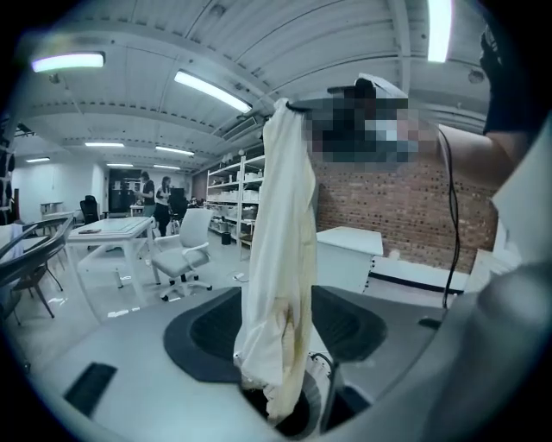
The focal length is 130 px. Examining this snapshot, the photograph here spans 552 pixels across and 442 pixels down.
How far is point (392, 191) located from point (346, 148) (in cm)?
218.7

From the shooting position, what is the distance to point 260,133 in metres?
2.395

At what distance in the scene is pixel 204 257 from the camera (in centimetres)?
119.7

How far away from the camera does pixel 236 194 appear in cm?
286.4

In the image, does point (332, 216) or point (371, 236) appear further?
point (332, 216)

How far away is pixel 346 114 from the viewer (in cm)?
12.9

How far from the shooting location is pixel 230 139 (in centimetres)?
295.0

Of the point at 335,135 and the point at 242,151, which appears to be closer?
the point at 335,135

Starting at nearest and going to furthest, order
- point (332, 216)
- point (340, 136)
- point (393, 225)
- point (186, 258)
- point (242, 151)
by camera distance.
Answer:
point (340, 136) < point (186, 258) < point (393, 225) < point (332, 216) < point (242, 151)

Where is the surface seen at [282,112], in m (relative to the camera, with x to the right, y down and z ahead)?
(0.006, -0.152, 0.148)

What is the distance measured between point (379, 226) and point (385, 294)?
3.317 feet

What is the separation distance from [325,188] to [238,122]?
2554mm

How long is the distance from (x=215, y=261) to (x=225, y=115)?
3.073m

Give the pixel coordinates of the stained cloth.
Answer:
(280, 225)

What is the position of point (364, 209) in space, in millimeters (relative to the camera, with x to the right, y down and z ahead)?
(1389, -211, 1865)

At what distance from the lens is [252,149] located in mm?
3399

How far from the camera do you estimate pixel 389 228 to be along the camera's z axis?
1.633 m

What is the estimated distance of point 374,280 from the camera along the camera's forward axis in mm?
1650
